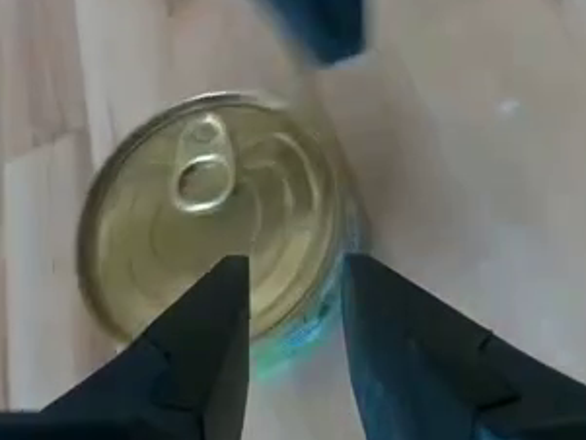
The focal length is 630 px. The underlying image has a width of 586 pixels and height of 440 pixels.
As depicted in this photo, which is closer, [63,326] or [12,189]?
[63,326]

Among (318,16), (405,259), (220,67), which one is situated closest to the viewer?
(318,16)

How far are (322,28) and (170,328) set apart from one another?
0.080m

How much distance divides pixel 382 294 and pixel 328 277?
0.241 ft

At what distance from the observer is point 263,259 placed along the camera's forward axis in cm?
16.4

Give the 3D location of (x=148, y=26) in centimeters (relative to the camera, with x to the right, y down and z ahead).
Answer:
(-6.3, -8.5, 26.7)

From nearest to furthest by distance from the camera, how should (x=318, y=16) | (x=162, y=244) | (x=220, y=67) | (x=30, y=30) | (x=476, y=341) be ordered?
(x=476, y=341), (x=318, y=16), (x=162, y=244), (x=220, y=67), (x=30, y=30)

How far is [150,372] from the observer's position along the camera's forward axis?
2.57 inches

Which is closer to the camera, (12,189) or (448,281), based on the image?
(448,281)

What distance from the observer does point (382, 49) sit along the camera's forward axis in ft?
0.735

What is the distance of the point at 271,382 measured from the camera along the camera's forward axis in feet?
0.631

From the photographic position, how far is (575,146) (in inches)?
7.47

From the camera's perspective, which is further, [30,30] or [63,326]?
[30,30]

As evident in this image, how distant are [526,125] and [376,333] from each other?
0.132m

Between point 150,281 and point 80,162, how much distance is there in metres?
0.100

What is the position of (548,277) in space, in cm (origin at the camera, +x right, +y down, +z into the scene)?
(6.9, 1.5, 17.9)

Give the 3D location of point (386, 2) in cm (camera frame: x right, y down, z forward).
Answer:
(3.4, -8.0, 23.1)

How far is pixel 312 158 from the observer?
170mm

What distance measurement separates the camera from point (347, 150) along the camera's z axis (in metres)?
0.213

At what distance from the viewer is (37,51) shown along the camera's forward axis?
285mm

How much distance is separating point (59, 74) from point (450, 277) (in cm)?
19.2

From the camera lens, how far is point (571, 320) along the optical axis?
0.569 ft

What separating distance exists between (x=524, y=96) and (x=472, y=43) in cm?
2.7
